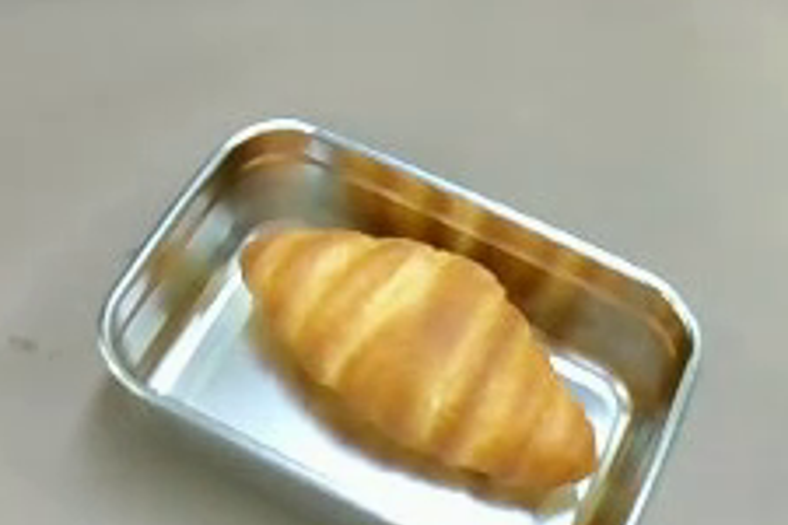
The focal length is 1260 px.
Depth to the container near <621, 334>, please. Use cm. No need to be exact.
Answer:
47 centimeters
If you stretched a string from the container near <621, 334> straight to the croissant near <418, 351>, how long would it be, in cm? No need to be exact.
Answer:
9 centimeters
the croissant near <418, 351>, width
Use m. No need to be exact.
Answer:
0.07 meters
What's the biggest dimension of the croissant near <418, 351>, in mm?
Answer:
143 millimeters
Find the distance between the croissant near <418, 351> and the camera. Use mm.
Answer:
435 millimeters
